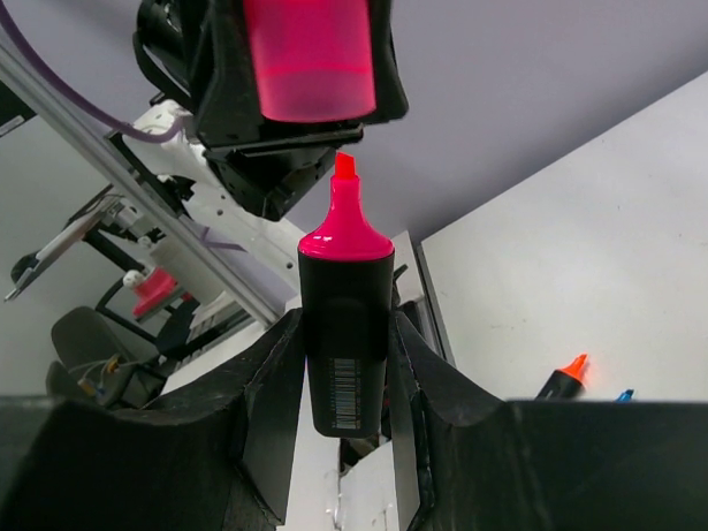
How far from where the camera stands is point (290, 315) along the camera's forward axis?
0.453ft

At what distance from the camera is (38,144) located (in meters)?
1.918

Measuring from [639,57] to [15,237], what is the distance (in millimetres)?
2506

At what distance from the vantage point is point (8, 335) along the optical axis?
7.779ft

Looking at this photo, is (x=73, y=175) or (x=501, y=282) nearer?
(x=501, y=282)

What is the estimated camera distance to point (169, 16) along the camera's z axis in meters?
0.240

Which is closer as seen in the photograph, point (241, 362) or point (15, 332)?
point (241, 362)

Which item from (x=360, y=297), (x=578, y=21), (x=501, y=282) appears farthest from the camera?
(x=578, y=21)

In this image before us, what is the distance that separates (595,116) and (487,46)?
0.206m

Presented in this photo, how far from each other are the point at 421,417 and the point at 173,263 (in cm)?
111.3

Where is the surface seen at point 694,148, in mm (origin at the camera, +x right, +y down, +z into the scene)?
(401, -138, 516)

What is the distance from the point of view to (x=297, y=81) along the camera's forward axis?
3.82 inches

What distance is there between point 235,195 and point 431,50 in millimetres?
444

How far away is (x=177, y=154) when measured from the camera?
41.5 cm

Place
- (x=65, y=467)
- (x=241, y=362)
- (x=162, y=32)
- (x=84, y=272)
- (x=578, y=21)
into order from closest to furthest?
(x=65, y=467), (x=241, y=362), (x=162, y=32), (x=578, y=21), (x=84, y=272)

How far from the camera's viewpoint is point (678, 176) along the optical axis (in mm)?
500

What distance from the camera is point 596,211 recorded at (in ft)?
1.779

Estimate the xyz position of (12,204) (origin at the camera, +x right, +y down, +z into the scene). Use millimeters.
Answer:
(-1542, -275, 2046)

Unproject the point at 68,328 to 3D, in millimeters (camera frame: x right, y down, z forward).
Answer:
(-1560, 346, 2479)

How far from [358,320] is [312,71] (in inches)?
2.73

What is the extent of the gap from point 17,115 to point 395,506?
982 millimetres

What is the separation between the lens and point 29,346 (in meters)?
2.437
